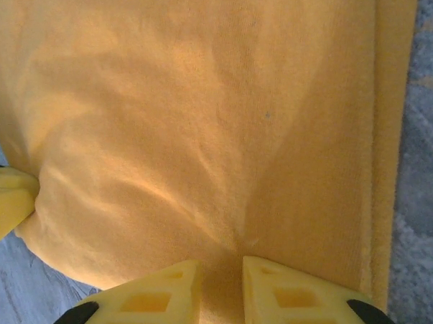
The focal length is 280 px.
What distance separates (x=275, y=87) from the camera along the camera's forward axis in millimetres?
82

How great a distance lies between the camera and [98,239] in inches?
5.03

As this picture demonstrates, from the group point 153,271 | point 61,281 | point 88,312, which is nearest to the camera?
point 88,312

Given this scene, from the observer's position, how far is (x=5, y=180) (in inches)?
7.11

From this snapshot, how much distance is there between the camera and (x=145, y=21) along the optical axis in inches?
4.22

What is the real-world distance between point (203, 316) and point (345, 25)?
0.102 metres

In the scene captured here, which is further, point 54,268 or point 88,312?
point 54,268

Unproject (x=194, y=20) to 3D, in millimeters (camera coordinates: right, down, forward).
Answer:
(-7, -48, 95)

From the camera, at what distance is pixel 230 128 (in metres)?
0.091

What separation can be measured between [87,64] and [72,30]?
19 mm

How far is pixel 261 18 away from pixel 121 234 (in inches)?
3.86

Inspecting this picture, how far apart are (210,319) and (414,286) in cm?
6.5

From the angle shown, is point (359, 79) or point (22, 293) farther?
point (22, 293)

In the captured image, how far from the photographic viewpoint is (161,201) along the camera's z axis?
0.108m

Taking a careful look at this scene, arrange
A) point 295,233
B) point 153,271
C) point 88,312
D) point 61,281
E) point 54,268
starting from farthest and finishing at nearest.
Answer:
point 61,281
point 54,268
point 153,271
point 295,233
point 88,312

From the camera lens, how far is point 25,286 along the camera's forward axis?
0.798 feet

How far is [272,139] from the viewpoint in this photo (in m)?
0.084

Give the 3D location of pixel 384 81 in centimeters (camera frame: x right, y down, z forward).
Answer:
(4.2, -2.0, 6.9)

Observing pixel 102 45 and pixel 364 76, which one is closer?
pixel 364 76

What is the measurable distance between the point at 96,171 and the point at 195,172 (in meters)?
0.055

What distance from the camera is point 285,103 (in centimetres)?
8.2

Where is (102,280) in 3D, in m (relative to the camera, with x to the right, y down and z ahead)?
(-0.052, 0.055, 0.128)

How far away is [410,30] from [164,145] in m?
0.082
